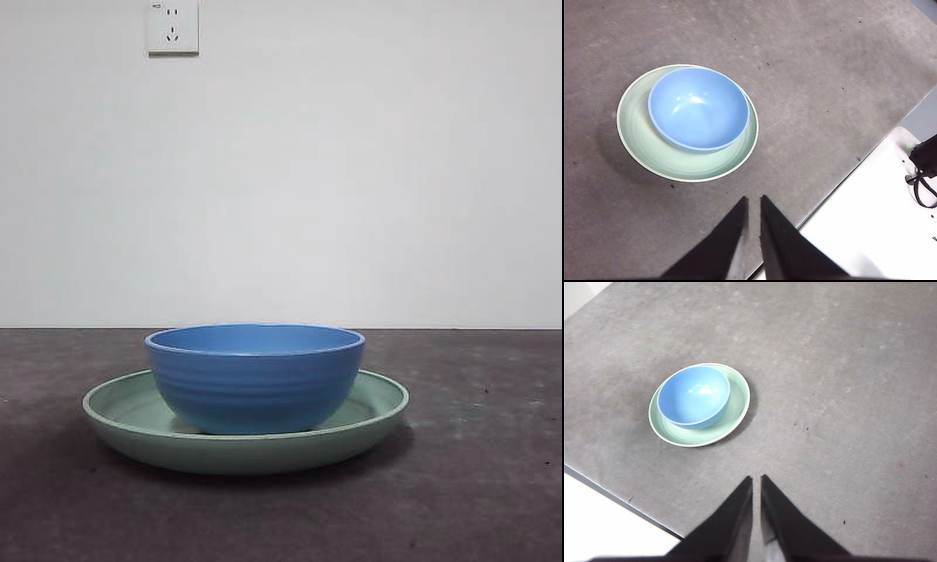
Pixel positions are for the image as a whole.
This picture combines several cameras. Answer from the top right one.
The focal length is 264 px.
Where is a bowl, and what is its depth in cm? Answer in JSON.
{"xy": [698, 107], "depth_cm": 42.1}
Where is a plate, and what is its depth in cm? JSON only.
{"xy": [652, 151], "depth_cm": 36.6}
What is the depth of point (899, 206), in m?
0.451
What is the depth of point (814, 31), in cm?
61.7
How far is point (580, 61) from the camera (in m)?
0.406
